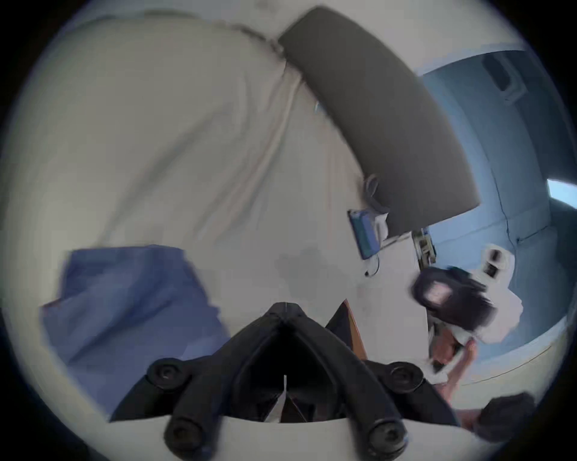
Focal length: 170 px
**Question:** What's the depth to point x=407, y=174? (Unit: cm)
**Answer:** 57.2 centimeters.

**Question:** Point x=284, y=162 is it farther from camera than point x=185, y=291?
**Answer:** Yep.

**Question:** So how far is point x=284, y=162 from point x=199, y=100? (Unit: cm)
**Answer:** 23.3 centimeters.

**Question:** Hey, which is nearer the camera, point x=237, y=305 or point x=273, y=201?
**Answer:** Point x=237, y=305.

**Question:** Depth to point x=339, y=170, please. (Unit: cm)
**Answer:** 55.1 centimeters.

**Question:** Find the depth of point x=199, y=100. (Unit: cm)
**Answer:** 24.3 centimeters.

